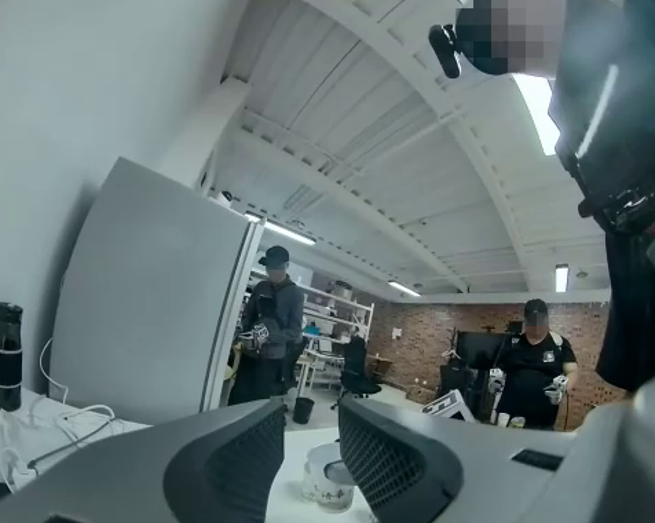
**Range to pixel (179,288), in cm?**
55.3 cm

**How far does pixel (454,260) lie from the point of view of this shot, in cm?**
374.0 cm

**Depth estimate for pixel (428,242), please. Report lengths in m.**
3.427 m

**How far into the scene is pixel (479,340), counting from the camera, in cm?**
333.4 cm

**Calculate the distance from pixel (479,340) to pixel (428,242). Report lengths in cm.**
213.8 cm

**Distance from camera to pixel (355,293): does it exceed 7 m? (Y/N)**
N

